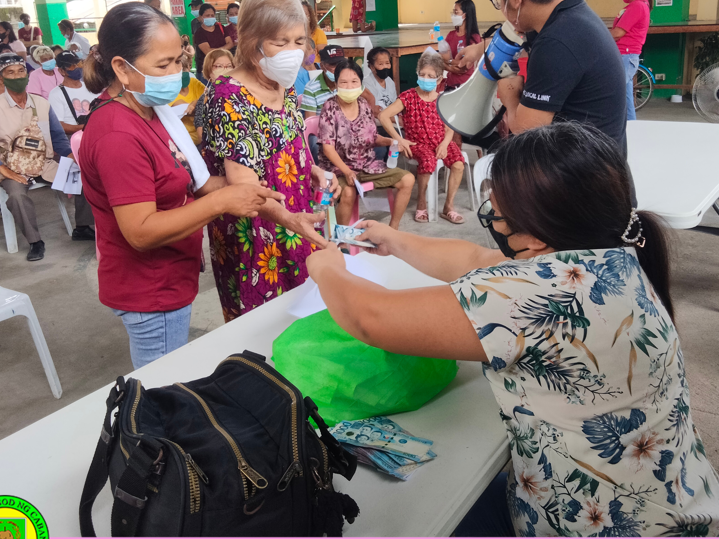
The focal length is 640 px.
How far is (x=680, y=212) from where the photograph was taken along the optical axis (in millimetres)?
2211

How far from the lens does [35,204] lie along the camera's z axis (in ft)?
19.3

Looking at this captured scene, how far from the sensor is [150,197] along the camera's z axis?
154cm

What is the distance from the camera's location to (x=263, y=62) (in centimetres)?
189

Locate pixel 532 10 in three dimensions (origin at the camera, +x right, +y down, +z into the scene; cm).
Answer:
(54, -81, 194)

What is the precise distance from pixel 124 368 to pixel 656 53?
8.72 m

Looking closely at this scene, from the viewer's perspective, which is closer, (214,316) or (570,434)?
(570,434)

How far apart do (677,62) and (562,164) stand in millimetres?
9275

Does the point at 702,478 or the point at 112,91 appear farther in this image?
the point at 112,91

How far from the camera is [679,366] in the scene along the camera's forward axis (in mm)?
1050

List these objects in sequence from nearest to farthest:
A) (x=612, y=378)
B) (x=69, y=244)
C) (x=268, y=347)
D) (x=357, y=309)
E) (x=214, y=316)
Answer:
(x=612, y=378) → (x=357, y=309) → (x=268, y=347) → (x=214, y=316) → (x=69, y=244)

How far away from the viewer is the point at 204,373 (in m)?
1.41

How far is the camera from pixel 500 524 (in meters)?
1.28

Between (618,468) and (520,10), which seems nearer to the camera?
(618,468)

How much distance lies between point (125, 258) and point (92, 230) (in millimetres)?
3379

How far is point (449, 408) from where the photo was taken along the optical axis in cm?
130

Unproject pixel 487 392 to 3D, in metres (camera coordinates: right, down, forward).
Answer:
(0.27, 0.26, 1.34)

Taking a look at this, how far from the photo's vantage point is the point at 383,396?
49.2 inches

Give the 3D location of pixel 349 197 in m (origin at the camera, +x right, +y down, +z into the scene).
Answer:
(-0.06, -0.48, 4.20)

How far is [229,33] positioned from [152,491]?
29.4ft

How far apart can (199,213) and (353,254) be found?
2.04 ft

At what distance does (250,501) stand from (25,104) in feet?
15.1

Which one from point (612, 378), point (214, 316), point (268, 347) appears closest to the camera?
point (612, 378)
